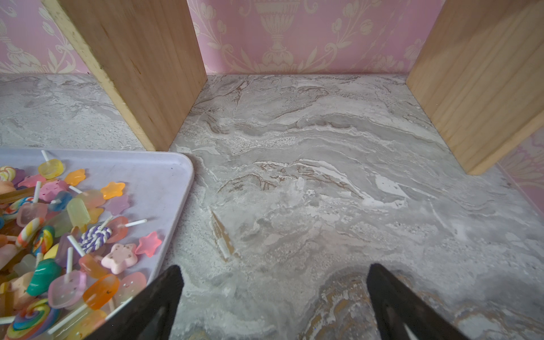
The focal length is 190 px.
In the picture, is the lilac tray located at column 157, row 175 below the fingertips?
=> no
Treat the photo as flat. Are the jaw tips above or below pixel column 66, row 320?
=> above
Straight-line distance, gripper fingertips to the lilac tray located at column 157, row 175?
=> 19.6 centimetres
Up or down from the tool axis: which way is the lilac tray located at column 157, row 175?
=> down
